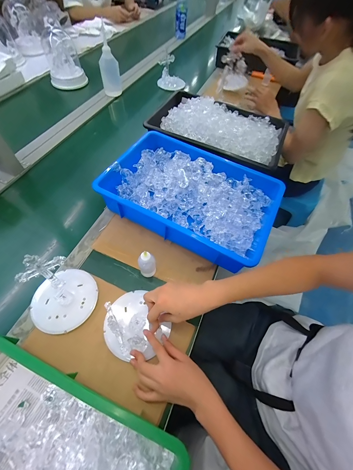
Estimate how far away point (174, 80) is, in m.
0.962
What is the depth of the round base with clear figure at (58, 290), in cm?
39.1
